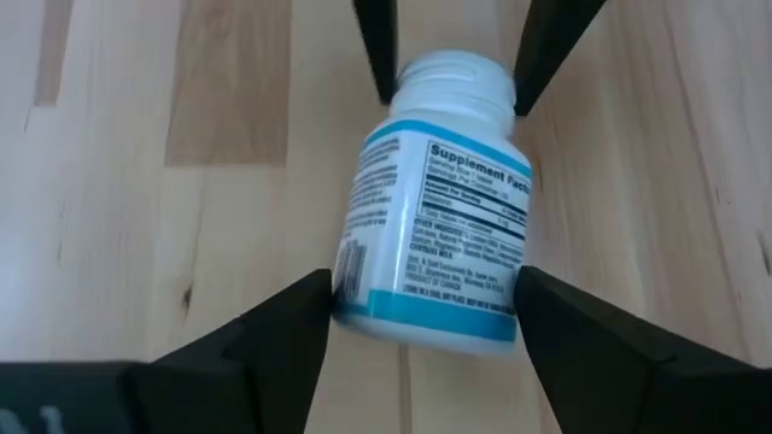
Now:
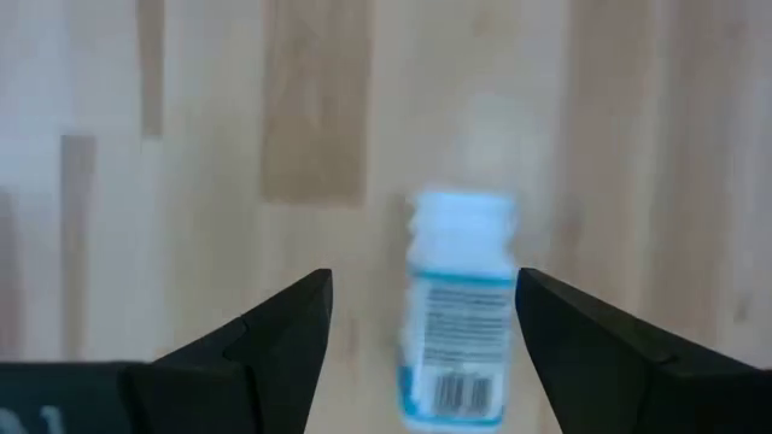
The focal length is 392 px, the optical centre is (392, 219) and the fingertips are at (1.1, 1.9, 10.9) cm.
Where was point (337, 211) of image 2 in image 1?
[254, 173]
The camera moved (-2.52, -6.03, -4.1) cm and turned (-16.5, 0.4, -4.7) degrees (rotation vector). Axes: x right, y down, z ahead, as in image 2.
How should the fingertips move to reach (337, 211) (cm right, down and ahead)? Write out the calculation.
Match in image 1: (254, 173)
Lens distortion: small
Without the rotation = (254, 173) rotated by (16.5, -0.4, 4.7) degrees = (249, 38)
Disparity in y = 38 - 211 = -173 px
Pixels from centre = 38 - 219 = -181 px
Depth = (focal length * move down - pixels from centre * move ahead) / disparity = (392 * (-6.03) - (-181) * (-4.1)) / (-173) = (-2363.76 - 742.1) / (-173) = -3105.86 / (-173) = 18.0 cm
Right of the camera = (x - centre x) * depth / focal length = (337 - 392) * 18.0 / 392 = -2.5 cm
Down from the camera = (y - centre y) * depth / focal length = (211 - 219) * 18.0 / 392 = -0.4 cm
Offset = (right, down, depth) - fingertips = (-2.5, -0.4, 18.0) - (1.1, 1.9, 10.9) = (-3.6, -2.3, 7.1) cm
Between the fingers? no
